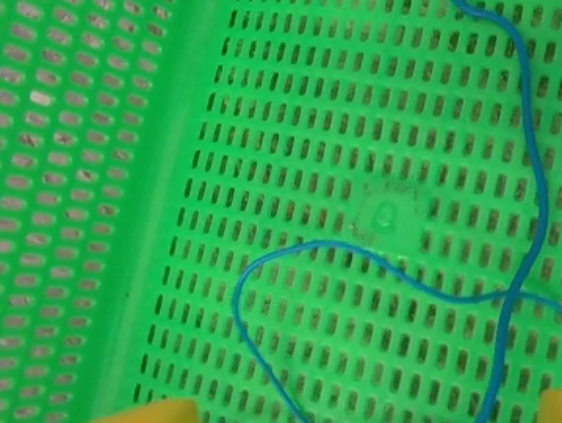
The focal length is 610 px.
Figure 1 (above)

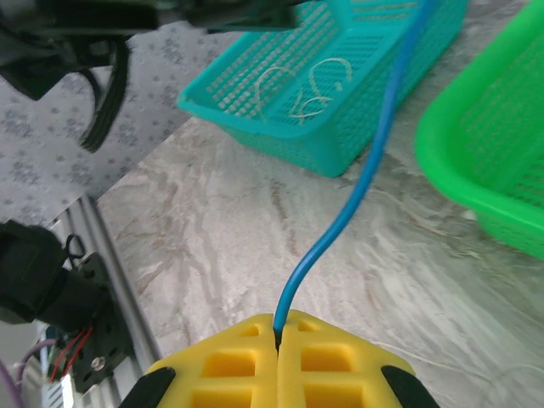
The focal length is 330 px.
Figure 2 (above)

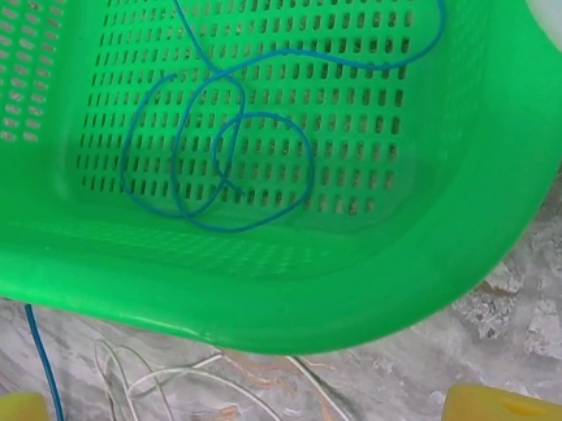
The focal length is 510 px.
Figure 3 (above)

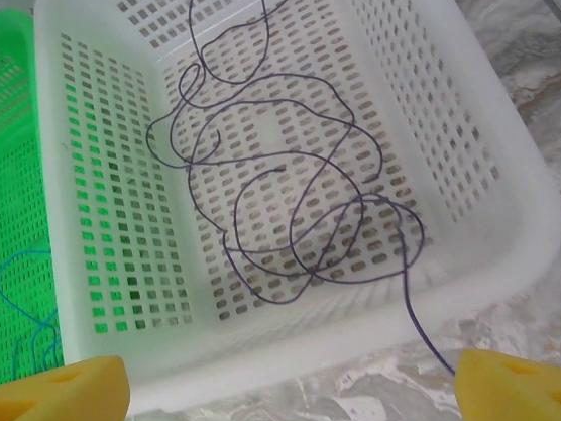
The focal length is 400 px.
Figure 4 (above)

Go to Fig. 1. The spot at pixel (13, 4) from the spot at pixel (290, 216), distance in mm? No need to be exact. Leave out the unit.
113

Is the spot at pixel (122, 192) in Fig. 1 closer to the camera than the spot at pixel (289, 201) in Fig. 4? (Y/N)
Y

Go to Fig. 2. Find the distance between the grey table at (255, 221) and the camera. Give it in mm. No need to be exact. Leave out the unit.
388

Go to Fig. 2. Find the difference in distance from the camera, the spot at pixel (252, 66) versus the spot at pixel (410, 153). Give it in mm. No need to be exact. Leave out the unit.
142

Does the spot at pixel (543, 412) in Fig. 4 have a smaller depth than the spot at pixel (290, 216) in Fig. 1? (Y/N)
Y

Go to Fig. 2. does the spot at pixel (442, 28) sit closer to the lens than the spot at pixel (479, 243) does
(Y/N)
N

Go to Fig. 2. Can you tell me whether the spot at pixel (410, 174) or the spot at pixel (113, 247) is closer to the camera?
spot at pixel (410, 174)

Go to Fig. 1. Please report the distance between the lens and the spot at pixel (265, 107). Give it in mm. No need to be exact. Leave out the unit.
236

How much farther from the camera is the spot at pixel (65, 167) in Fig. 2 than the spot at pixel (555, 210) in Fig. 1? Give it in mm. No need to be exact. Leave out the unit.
428

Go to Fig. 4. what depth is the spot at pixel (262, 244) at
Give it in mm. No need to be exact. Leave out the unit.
306

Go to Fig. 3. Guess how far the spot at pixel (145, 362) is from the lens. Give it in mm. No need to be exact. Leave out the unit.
236

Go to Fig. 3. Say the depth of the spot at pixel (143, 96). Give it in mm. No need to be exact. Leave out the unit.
254

